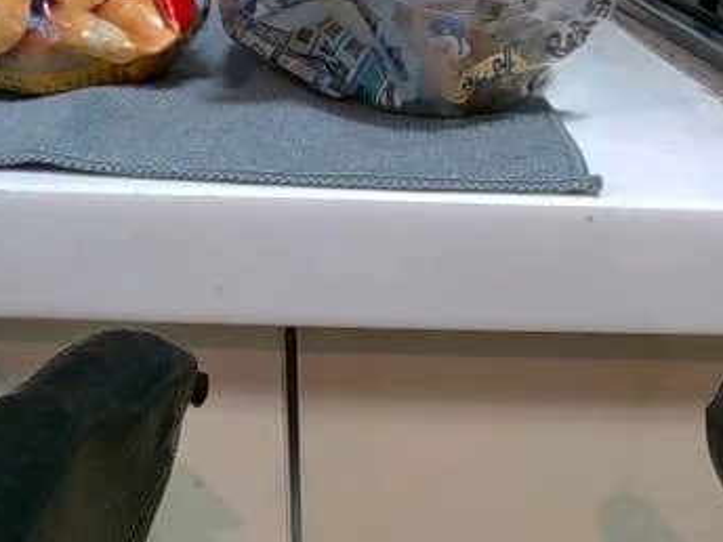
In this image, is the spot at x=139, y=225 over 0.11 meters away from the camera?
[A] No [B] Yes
B

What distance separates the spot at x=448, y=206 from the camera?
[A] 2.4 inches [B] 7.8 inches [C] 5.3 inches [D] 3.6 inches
B

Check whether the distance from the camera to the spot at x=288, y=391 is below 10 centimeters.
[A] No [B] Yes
A

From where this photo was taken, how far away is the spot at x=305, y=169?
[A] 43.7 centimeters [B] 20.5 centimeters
B

